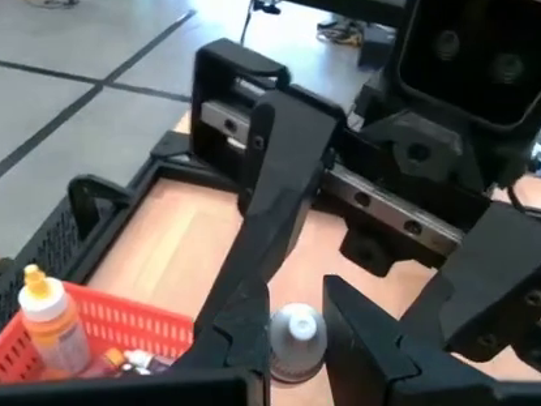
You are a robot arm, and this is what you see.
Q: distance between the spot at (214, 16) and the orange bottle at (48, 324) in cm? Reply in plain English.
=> I'd say 353.1 cm.
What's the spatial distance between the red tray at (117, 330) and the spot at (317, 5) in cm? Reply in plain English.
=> Roughly 74.7 cm in a straight line.
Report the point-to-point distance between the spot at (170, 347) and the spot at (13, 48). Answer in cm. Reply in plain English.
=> approx 298.4 cm
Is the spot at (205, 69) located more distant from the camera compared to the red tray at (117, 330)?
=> no
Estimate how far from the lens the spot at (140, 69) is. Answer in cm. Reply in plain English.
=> The spot at (140, 69) sits about 258.7 cm away.
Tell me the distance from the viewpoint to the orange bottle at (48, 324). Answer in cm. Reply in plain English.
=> That's 27.3 cm.
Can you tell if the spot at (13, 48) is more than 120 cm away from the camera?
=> yes
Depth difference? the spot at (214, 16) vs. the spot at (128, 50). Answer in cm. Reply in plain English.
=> The spot at (214, 16) sits 63.1 cm further back.
